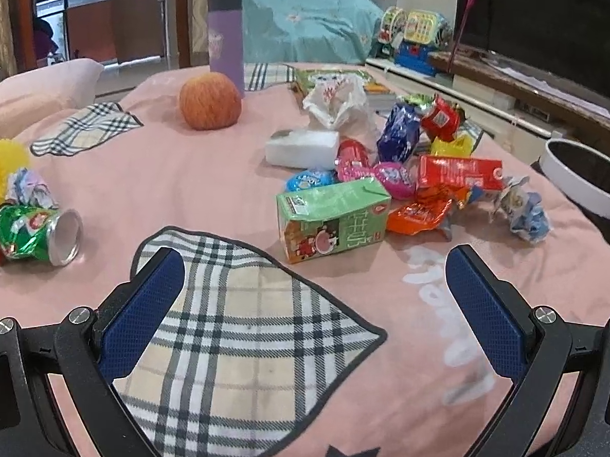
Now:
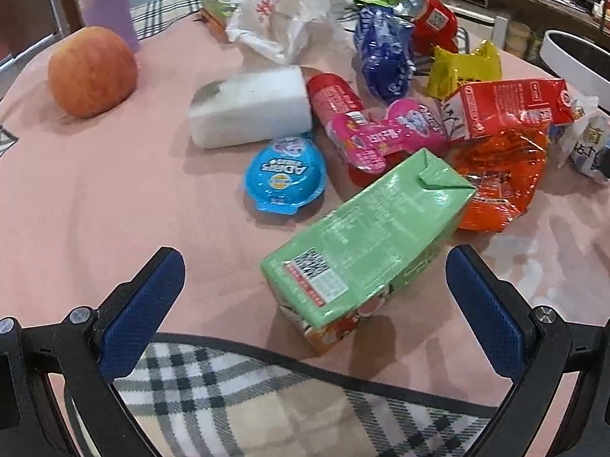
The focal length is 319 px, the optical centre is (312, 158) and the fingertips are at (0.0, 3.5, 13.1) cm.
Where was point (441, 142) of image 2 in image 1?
[407, 191]
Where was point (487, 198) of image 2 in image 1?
[415, 219]
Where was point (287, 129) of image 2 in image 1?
[319, 164]
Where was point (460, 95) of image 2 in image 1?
[419, 161]
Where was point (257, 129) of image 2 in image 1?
[302, 160]
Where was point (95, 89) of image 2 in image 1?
[211, 113]
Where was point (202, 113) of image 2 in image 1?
[273, 143]
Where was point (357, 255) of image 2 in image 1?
[318, 205]
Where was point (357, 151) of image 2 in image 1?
[344, 175]
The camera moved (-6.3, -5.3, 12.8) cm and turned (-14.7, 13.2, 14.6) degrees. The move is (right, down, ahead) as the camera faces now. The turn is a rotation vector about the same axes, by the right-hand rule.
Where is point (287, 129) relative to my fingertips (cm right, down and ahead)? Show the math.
Match in image 1: (319, 164)
Lens distortion: small
With the camera's turn undone = (319, 164) rotated by (14.7, -13.2, -14.6) degrees = (235, 88)
Parallax in x = 235 - 287 = -52 px
Pixels from centre = 235 - 312 = -77 px
Depth = (focal length * move right - pixels from centre * move ahead) / parallax = (319 * (-6.3) - (-77) * 12.8) / (-52) = (-2009.7 - (-985.6)) / (-52) = -1024.1 / (-52) = 19.7 cm
Right of the camera = (x - centre x) * depth / focal length = (287 - 312) * 19.7 / 319 = -1.5 cm
Down from the camera = (y - centre y) * depth / focal length = (129 - 158) * 19.7 / 319 = -1.8 cm
Offset = (right, down, depth) - fingertips = (-1.5, -1.8, 19.7) - (0.0, 3.5, 13.1) = (-1.5, -5.3, 6.6) cm
Between the fingers? no
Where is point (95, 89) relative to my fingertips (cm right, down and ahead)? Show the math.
Match in image 1: (211, 113)
Lens distortion: too large to triangulate
Estimated depth ≈ 23.0 cm
Right of the camera ≈ -19.3 cm
Down from the camera ≈ -6.1 cm
Offset = (right, down, depth) - fingertips = (-19.3, -6.1, 23.0) - (0.0, 3.5, 13.1) = (-19.3, -9.6, 9.9) cm
Between the fingers? no
